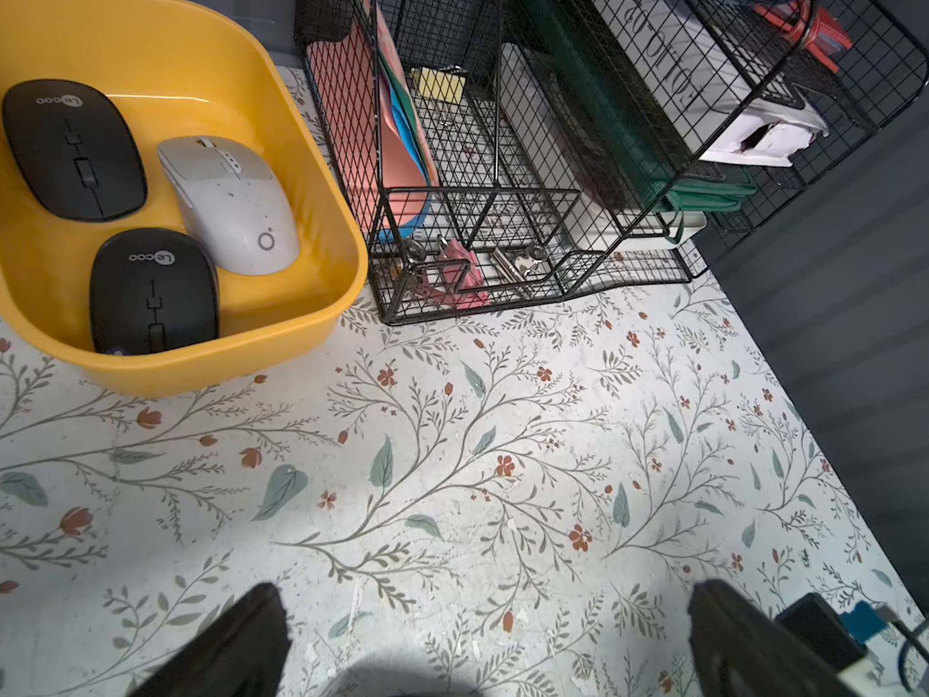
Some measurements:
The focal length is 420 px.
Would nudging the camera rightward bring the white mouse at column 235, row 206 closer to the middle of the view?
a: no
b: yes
a
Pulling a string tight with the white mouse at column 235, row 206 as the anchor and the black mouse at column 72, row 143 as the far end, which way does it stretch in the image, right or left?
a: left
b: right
a
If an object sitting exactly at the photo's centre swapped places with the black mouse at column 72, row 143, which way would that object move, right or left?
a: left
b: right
a
